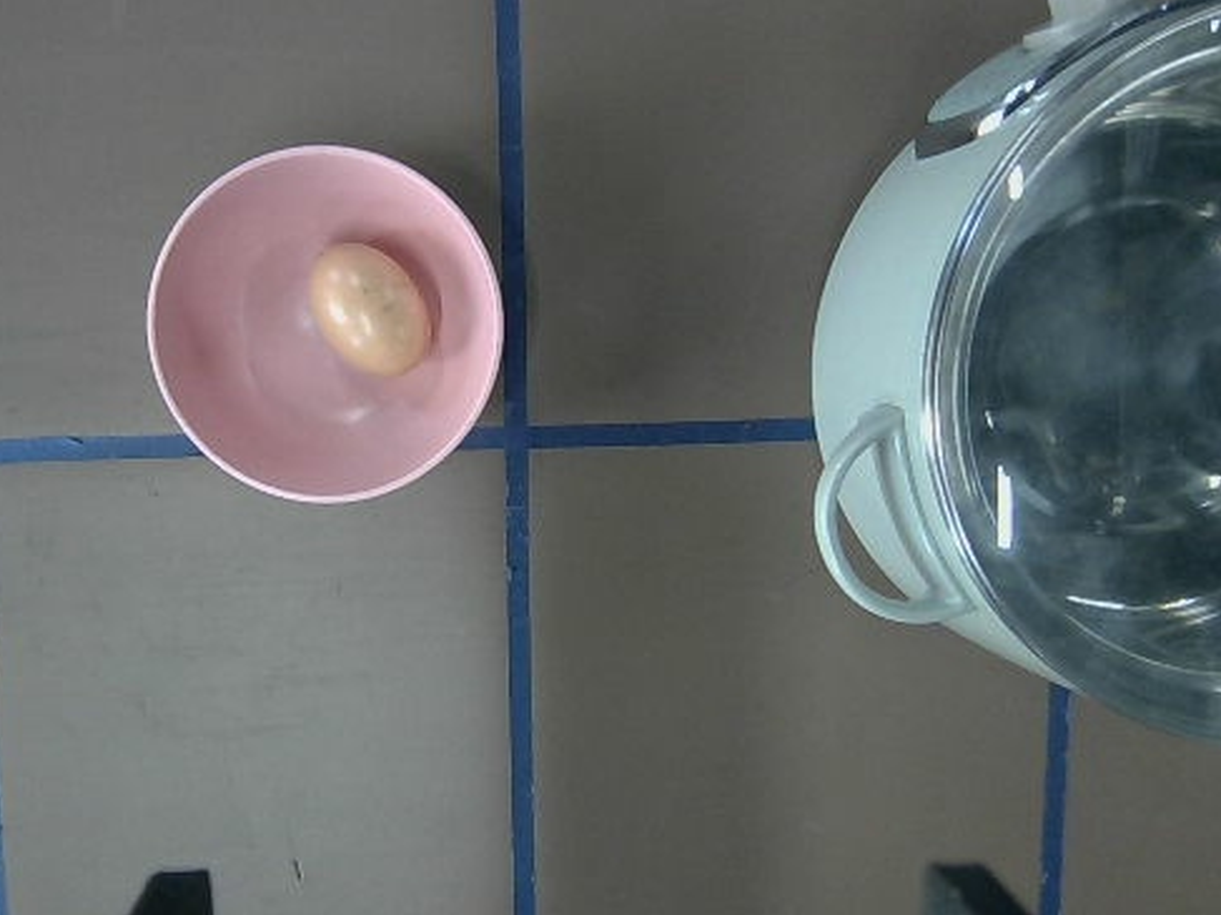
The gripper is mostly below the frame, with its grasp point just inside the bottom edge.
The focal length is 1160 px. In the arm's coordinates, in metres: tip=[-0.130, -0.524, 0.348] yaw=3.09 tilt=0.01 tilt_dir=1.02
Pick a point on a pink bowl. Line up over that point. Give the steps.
Pink bowl: pixel (267, 407)
Going straight down, the gripper lands at: (505, 518)
Gap right in the image ~ -0.098 m
Gap up in the image ~ 0.050 m
Image right, in the arm's axes = (cos(yaw), sin(yaw)) = (cos(3.09), sin(3.09)) = (-0.999, 0.052)
Image up, in the arm's axes = (-sin(yaw), cos(yaw)) = (-0.052, -0.999)
Move = gap right * image right + gap up * image up = -0.098 * (-0.999, 0.052) + 0.050 * (-0.052, -0.999) = (0.095, -0.055) m
New position = tip + move = (-0.130, -0.524) + (0.095, -0.055) = (-0.035, -0.579) m
Distance to move = sqrt(0.095**2 + (-0.055)**2) = 0.110 m
Lined up before moving (within 0.02 m)? 0.110 >= 0.02, so no
